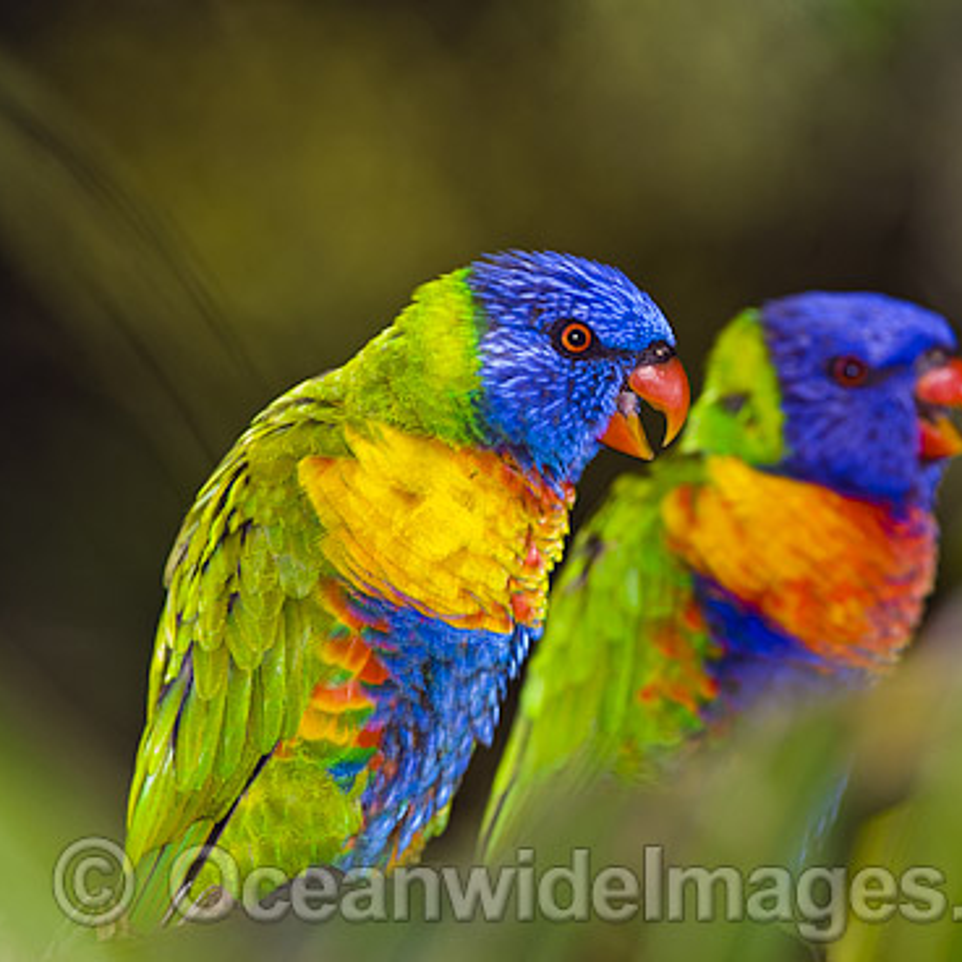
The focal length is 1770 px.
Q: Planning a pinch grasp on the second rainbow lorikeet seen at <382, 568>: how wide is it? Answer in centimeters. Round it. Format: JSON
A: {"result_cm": 8}
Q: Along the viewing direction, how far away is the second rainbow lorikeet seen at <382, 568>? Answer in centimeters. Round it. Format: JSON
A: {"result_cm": 39}
